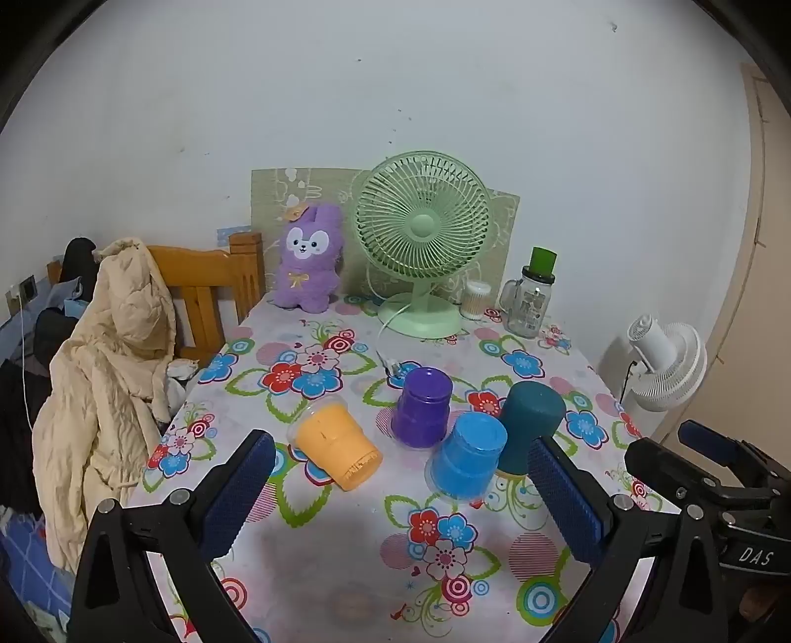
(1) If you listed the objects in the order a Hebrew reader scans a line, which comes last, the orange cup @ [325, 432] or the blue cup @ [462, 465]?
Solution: The orange cup
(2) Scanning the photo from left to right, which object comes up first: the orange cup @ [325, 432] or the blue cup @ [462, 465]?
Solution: The orange cup
